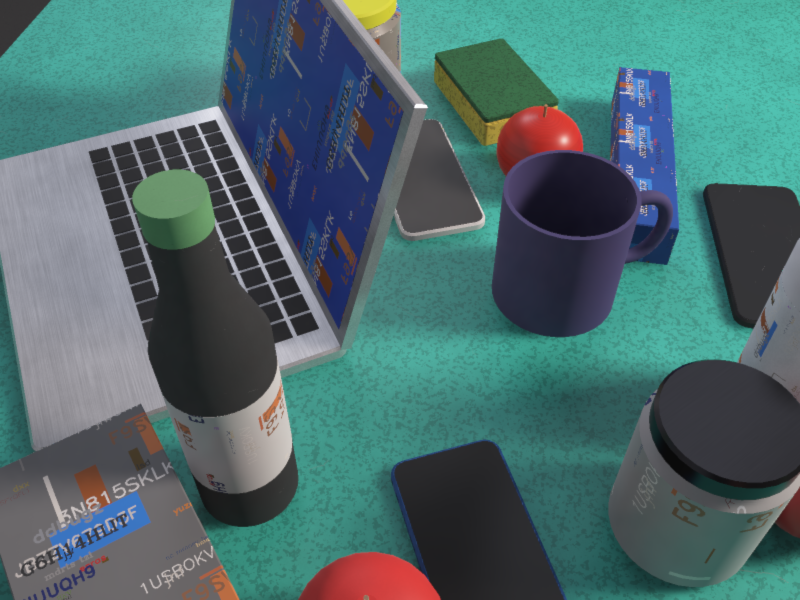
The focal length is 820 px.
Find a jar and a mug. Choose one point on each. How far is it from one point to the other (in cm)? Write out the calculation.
Jar: at (706, 472), depth ≈ 38.3 cm
Mug: at (563, 267), depth ≈ 52.8 cm
Gap in the image plane ≈ 10.8 cm
Depth gap = 52.8 − 38.3 = 14.5 cm
Distance = √(gap in the image plane² + depth gap²) = √(10.8² + 14.5²) = 18.1 cm
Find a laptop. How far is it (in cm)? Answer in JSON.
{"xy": [275, 196], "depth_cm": 63.8}
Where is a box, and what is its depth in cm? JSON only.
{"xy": [646, 147], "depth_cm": 66.1}
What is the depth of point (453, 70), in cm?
74.8
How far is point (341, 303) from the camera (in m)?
0.549
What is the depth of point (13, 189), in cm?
66.8
